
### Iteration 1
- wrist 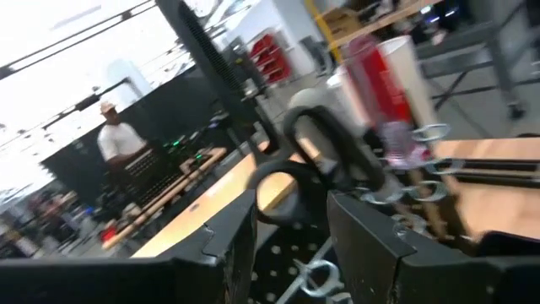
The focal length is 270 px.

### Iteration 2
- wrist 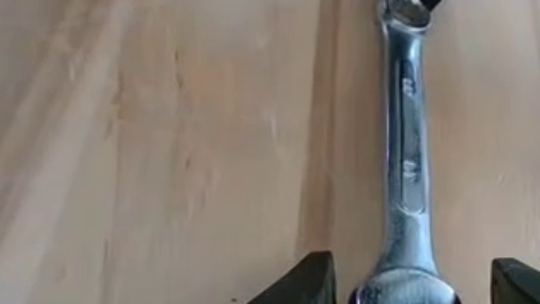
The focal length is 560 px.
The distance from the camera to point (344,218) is 0.13 meters.
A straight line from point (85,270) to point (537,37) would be 0.16 meters long.
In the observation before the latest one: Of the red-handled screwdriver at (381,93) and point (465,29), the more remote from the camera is point (465,29).
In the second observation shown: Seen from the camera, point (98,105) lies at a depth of 0.13 meters.
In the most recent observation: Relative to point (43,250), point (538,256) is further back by 0.03 meters.
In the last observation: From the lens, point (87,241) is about 0.11 meters away.
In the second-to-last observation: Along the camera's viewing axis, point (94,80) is 3.43 meters out.
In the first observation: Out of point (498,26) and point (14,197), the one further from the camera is point (14,197).
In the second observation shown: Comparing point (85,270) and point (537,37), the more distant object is point (537,37).
